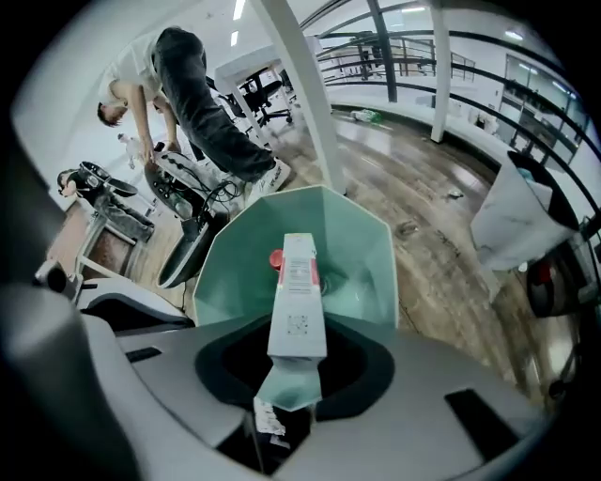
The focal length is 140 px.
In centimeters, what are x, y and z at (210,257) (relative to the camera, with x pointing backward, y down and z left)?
(-17.5, 2.2, 11.8)

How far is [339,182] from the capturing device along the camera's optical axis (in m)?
0.440

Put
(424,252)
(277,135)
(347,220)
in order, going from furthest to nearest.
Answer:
(277,135)
(424,252)
(347,220)

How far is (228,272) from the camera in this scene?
0.201 metres

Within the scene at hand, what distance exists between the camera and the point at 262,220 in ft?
0.702

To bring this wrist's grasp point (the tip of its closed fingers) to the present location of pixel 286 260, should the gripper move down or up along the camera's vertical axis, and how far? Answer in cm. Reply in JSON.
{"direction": "up", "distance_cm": 3.9}

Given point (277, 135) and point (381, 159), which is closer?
point (381, 159)

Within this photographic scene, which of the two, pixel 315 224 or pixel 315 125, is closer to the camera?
pixel 315 224

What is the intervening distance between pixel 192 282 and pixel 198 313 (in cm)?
56.2

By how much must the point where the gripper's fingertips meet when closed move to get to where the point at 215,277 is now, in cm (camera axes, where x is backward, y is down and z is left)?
(-7.4, -0.2, 10.8)

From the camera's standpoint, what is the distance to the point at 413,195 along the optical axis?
39.7 centimetres

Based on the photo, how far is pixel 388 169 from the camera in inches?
19.14

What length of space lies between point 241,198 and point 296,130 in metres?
0.795

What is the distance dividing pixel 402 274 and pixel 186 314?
32.18 inches

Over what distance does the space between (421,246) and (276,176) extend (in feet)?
2.032

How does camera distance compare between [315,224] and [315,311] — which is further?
[315,224]

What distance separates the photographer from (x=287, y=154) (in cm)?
80.9

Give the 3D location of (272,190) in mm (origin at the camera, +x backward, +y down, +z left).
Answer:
(-636, -239, 117)

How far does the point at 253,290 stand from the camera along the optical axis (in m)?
0.239

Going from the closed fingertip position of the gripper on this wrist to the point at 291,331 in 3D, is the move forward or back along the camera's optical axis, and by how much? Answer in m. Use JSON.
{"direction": "back", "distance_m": 0.043}

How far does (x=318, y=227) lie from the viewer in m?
0.228

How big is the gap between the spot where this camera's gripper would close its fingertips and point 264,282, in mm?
165

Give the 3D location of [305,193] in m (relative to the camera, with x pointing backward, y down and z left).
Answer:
(-0.176, -0.061, -0.010)

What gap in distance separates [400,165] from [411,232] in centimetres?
32.6

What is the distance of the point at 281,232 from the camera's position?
24.0 centimetres

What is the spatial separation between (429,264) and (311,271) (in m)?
0.395

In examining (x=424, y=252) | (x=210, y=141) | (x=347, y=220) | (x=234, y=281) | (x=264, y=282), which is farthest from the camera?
(x=210, y=141)
